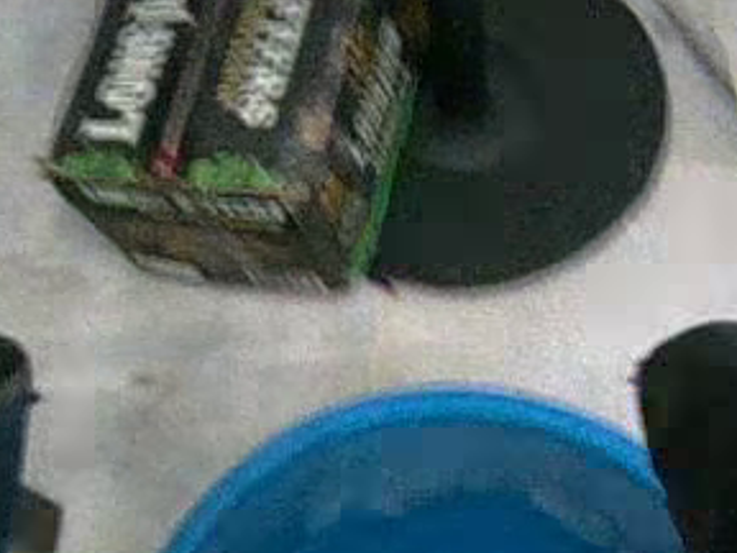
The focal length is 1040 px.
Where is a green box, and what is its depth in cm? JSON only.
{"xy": [234, 131], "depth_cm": 63.1}
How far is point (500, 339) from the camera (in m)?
0.70
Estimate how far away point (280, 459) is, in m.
0.45
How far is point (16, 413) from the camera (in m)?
0.10
